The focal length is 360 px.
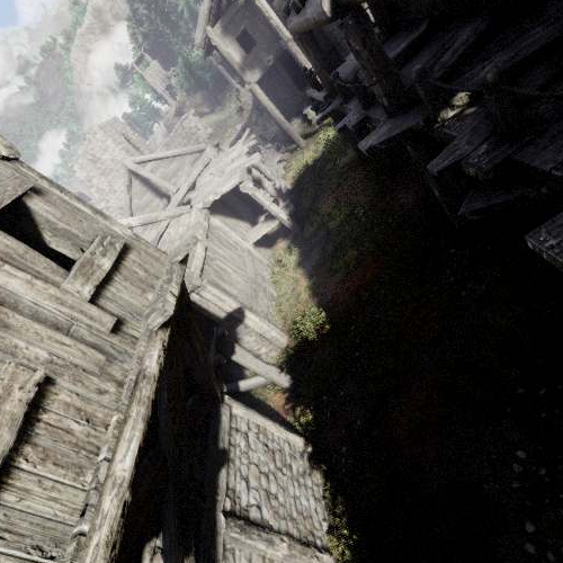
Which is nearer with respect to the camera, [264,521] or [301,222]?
[264,521]

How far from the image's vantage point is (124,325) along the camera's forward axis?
392cm

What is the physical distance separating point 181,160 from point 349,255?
15.6m

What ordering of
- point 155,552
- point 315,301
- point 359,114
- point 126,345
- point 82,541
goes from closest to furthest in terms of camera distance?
point 82,541 < point 126,345 < point 155,552 < point 359,114 < point 315,301

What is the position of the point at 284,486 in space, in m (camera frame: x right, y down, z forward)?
(0.03, 4.15, 7.24)

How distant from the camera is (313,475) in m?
8.24

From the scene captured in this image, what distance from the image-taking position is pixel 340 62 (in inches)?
847

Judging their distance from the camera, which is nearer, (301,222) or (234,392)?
(234,392)

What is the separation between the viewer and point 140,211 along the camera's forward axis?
24.3 metres

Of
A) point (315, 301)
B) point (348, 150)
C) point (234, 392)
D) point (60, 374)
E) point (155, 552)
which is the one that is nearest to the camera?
point (60, 374)

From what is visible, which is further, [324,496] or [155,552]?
[324,496]

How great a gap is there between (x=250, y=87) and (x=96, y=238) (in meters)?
18.1

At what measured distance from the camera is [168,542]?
4.03 metres

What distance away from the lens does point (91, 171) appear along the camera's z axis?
29369 mm

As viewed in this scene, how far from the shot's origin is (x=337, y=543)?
7.04 meters

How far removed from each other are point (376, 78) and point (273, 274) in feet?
34.5

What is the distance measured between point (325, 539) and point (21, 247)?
24.5ft

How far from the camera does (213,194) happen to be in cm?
1478

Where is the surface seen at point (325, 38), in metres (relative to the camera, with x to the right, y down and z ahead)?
(2.43, -13.72, 20.76)

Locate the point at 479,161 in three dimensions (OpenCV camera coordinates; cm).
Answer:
(223, -136, 428)

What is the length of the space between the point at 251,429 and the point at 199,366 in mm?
2123

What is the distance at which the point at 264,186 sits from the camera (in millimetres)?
17151

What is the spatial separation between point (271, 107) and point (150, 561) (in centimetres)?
2064
